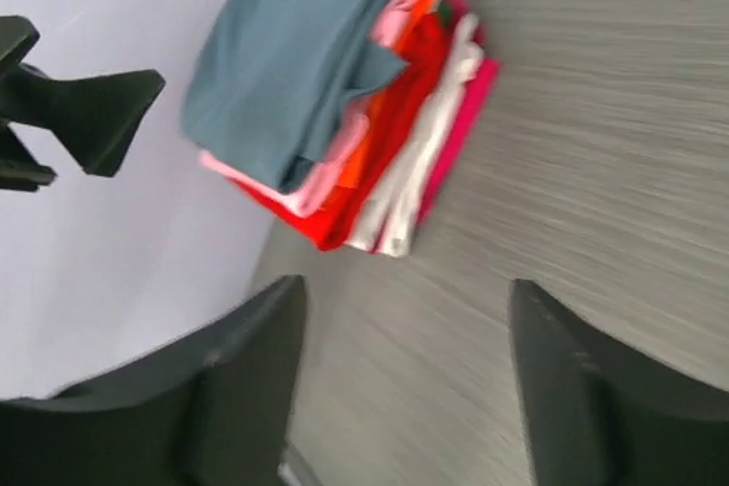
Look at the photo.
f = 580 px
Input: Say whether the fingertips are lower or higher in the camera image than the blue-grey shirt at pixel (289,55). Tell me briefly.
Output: In the camera image, the fingertips appear lower than the blue-grey shirt at pixel (289,55).
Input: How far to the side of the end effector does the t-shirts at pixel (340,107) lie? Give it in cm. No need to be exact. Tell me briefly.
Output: Just about 6 centimeters to the left.
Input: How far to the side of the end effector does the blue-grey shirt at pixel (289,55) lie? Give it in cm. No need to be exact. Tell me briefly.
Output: Just about 11 centimeters to the left.
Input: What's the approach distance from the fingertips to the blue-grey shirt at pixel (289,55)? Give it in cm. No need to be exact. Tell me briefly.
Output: Close to 34 centimeters.
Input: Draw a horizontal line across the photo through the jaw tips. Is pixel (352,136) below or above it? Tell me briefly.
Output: Pixel (352,136) appears above the jaw tips in the photo.
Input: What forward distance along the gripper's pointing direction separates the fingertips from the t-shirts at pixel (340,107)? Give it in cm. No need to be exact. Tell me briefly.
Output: I'd say 27 centimeters.
